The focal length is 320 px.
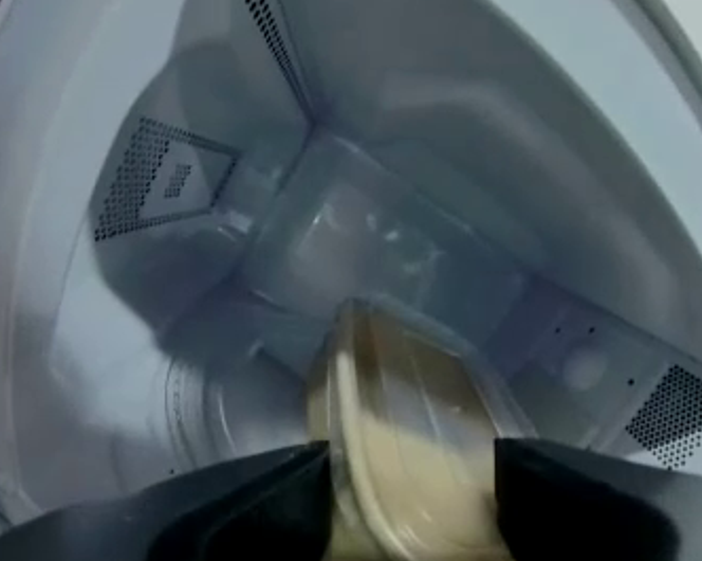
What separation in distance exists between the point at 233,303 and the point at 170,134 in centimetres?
16.2

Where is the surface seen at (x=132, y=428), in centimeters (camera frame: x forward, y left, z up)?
(12.0, 9.6, -6.2)

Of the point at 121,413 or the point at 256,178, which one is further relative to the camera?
the point at 256,178

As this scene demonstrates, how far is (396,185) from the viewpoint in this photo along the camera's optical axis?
0.308 m

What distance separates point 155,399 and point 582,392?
28.1 cm

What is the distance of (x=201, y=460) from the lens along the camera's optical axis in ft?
0.417

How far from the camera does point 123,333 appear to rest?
0.149 m

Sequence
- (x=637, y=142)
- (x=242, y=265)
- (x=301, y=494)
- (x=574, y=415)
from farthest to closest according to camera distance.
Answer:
(x=242, y=265) → (x=574, y=415) → (x=301, y=494) → (x=637, y=142)

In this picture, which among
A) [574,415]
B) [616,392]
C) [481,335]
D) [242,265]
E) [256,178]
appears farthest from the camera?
[481,335]

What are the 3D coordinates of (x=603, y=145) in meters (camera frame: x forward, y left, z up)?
(0.056, -0.056, 0.032)

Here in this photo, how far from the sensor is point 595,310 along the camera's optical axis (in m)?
0.224

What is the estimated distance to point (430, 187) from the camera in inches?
10.93

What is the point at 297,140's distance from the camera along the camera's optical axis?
261 millimetres

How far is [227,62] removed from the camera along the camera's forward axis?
9.6 cm

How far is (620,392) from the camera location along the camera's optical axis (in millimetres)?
168

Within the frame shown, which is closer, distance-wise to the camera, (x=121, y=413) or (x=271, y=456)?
(x=271, y=456)

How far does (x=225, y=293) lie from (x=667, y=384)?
13.35 inches

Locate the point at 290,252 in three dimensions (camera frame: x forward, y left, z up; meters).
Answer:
(0.328, 0.062, 0.028)

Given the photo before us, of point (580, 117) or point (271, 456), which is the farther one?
point (271, 456)

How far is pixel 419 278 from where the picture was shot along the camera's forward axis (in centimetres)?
33.5

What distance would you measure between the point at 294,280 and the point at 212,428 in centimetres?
19.7

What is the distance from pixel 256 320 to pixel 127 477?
173mm

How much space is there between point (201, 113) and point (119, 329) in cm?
11.0
